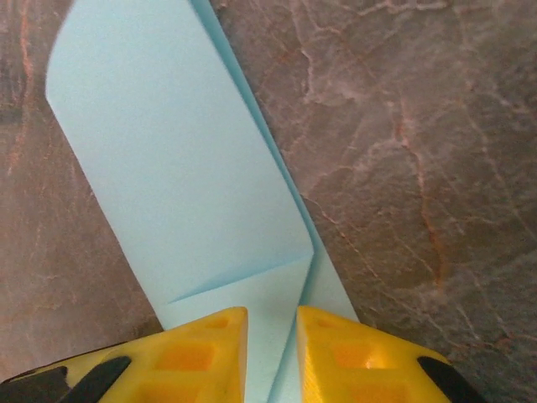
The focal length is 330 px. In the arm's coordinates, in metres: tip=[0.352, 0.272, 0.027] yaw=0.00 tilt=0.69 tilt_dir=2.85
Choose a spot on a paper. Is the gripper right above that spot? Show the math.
Paper: at (164, 128)
Where the gripper would land: (289, 309)
Error right in the image ≈ -0.053 m
Error up in the image ≈ 0.052 m
Image right, in the arm's axes = (cos(yaw), sin(yaw)) = (cos(0.00), sin(0.00)) = (1.000, 0.000)
Image up, in the arm's axes = (-sin(yaw), cos(yaw)) = (0.000, 1.000)
Move = error right * image right + error up * image up = -0.053 * (1.000, 0.000) + 0.052 * (0.000, 1.000) = (-0.053, 0.052) m
Target = tip + move = (0.352, 0.272) + (-0.053, 0.052) = (0.299, 0.324) m
Length of the move = sqrt((-0.053)^2 + 0.052^2) = 0.074 m
Lined up (within 0.02 m)? 0.074 >= 0.02, so no
